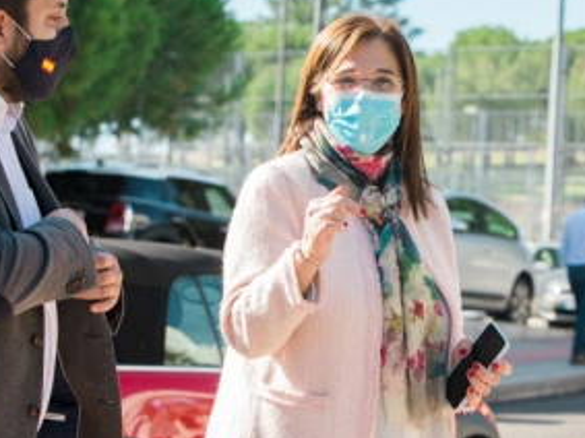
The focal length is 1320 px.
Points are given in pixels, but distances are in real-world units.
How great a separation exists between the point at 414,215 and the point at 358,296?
1.26 ft

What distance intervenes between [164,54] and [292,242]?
1943 cm

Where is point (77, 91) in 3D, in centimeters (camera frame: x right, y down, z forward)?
(-287, -170, 1793)

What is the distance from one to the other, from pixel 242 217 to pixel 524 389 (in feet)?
34.5

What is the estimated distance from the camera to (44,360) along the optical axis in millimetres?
2752

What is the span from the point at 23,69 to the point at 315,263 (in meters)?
0.74

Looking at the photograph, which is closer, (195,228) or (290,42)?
(195,228)

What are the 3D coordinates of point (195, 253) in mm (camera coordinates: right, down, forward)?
(-411, 145, 5656)

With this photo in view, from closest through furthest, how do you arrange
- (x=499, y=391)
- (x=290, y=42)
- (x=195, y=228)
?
(x=499, y=391) → (x=195, y=228) → (x=290, y=42)

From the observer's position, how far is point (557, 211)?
26960mm

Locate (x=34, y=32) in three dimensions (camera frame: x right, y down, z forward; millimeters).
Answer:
(-542, -394, 2827)

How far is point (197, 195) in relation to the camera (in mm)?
18011

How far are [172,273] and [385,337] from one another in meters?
2.46

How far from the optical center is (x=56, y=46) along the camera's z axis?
114 inches

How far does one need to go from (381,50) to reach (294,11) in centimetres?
7569

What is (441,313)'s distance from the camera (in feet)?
10.6

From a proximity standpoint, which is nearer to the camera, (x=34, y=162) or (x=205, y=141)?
(x=34, y=162)

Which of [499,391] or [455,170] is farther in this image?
[455,170]

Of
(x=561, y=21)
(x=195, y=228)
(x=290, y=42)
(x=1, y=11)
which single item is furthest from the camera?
(x=290, y=42)

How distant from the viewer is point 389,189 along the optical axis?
3.31 metres

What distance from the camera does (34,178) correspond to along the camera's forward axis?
298 cm

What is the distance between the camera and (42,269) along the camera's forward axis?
2.57 metres

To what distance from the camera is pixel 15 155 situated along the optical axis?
291 cm
